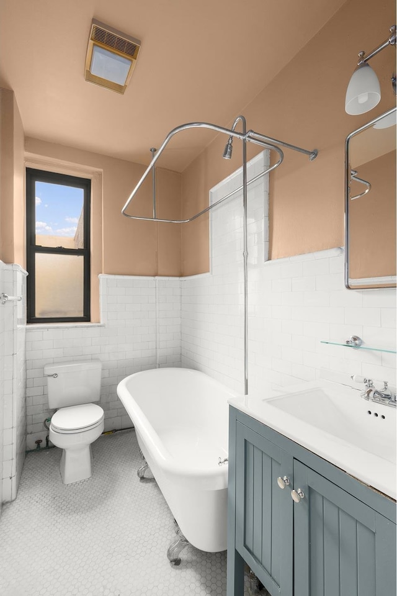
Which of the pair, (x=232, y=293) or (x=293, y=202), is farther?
(x=232, y=293)

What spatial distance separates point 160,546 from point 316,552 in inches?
43.0

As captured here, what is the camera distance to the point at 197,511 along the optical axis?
1.28 m

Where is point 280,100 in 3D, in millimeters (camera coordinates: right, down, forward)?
(513, -1238, 1763)

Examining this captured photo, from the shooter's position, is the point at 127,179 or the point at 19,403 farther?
the point at 127,179

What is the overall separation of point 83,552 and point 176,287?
7.29 ft

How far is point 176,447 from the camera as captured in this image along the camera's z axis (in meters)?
2.15

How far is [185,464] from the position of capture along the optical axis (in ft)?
3.89

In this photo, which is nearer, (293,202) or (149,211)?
(293,202)

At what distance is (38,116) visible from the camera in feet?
7.25

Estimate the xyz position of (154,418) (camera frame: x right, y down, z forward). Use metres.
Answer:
(-0.39, 1.06, 2.48)

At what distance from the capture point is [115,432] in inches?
109

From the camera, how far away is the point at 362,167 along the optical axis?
1275 millimetres

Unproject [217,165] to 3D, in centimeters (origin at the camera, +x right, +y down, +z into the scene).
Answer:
(17, -116, 245)

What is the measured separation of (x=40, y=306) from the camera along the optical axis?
2711 millimetres

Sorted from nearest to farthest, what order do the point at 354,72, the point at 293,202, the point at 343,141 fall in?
the point at 354,72 < the point at 343,141 < the point at 293,202

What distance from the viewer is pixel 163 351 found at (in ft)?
9.95

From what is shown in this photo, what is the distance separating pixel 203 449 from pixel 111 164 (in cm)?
275

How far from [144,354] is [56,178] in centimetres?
197

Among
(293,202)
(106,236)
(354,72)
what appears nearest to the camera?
(354,72)

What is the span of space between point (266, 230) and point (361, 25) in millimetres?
1034

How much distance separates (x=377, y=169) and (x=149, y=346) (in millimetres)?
2423

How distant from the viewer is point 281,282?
1736 mm
